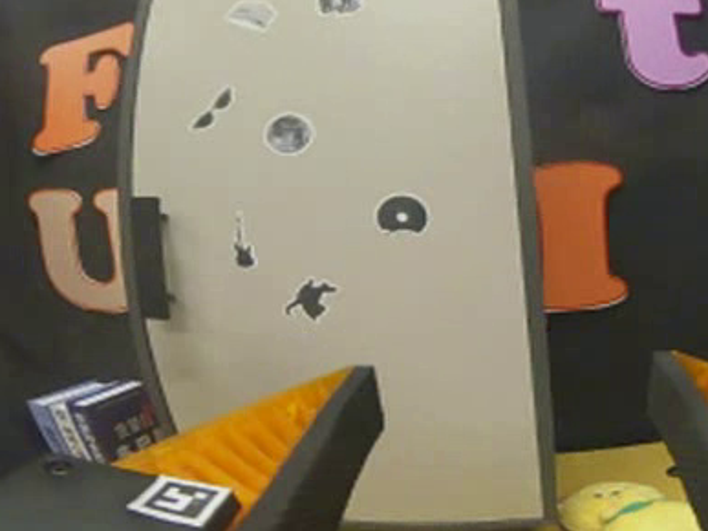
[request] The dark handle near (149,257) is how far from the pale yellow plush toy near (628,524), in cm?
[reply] Around 68.9 centimeters, point to point.
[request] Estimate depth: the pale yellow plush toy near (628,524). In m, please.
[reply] Its depth is about 0.667 meters.
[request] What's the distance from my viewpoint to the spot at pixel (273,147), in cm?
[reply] The depth is 61.0 centimeters.
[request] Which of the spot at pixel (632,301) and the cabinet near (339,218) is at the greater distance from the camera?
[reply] the spot at pixel (632,301)
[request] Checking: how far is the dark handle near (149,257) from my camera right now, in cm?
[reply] About 62.7 centimeters.
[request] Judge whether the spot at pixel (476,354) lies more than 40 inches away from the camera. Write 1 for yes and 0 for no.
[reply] 0
